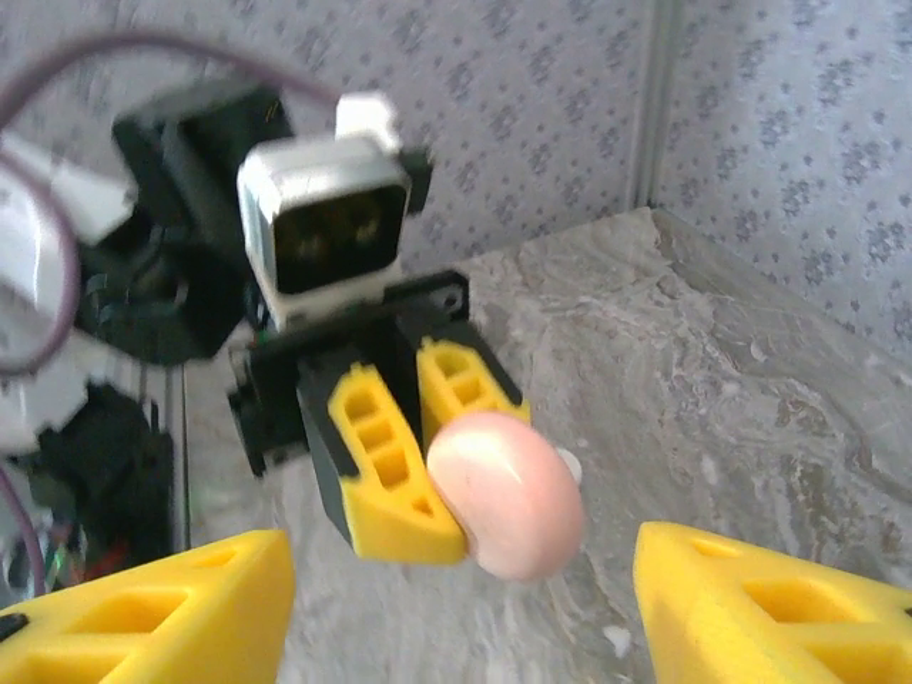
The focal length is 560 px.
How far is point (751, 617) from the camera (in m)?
0.061
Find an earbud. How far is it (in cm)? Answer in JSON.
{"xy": [505, 483], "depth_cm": 13.9}
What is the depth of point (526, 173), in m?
0.822
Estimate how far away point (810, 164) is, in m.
0.631
